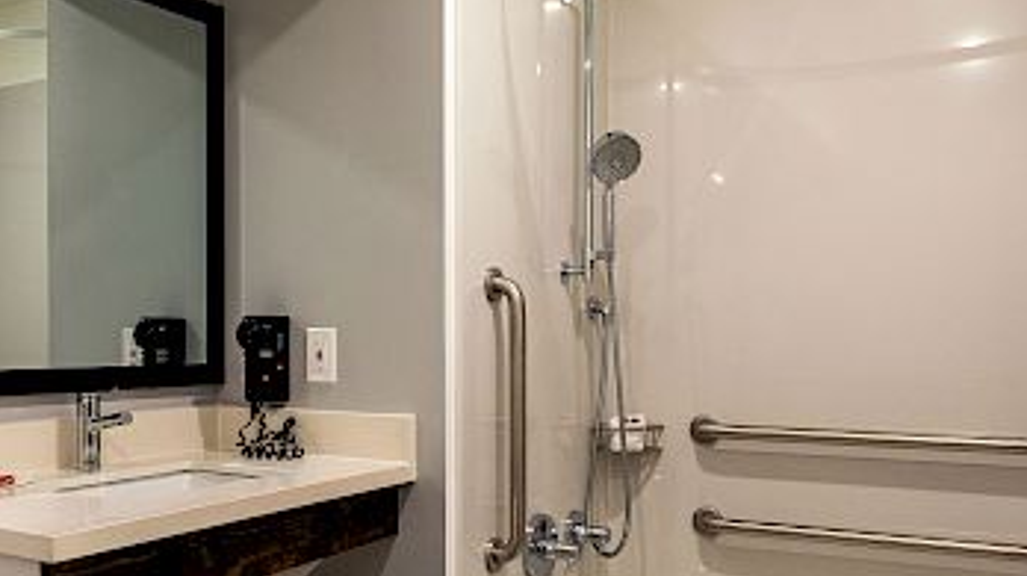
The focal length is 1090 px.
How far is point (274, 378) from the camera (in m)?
2.451
